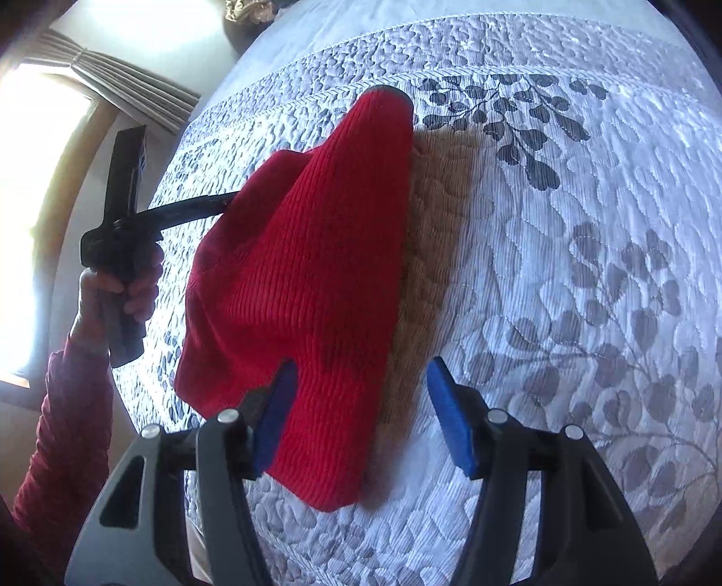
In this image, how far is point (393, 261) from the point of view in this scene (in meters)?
0.17

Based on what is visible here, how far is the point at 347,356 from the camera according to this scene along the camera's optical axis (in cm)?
15.6

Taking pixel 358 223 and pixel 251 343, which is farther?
pixel 251 343

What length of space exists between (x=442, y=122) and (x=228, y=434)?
0.853 feet

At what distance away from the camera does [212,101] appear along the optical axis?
0.58 m

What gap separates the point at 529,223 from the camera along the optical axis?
0.15 m

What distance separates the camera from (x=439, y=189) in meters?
0.19

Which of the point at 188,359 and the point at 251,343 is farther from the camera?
the point at 188,359

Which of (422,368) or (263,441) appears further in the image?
(422,368)

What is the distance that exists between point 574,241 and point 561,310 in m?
0.04

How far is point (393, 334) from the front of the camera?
17.9 cm

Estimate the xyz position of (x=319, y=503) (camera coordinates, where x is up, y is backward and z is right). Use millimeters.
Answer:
(-134, -140, -28)

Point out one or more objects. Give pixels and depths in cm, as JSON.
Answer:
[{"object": "bed cover", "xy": [563, 270], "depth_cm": 13.0}, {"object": "garment", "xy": [307, 270], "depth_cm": 15.5}]

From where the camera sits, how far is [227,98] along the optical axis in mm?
505

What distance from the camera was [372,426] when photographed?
0.16 meters

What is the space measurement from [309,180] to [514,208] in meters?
0.13

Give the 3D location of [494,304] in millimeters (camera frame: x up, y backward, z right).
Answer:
(-5, -150, 78)

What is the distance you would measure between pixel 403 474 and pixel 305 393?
82mm
